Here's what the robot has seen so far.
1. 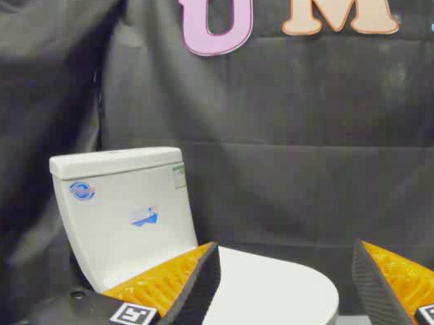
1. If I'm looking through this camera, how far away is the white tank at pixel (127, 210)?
~591 mm
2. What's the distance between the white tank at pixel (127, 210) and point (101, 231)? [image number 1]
~86 mm
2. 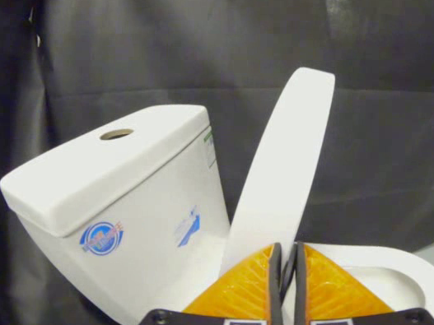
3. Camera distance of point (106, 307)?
~241 mm
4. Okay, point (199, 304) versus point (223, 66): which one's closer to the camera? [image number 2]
point (199, 304)
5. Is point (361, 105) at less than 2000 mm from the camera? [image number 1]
yep
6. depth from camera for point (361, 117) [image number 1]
~665 mm
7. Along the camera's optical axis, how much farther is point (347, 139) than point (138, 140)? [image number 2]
~338 mm
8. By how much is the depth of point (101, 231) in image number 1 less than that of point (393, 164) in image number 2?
128 mm
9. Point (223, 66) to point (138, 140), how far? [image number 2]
~373 mm
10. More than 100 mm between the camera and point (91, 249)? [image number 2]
yep
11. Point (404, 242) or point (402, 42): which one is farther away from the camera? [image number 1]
point (404, 242)
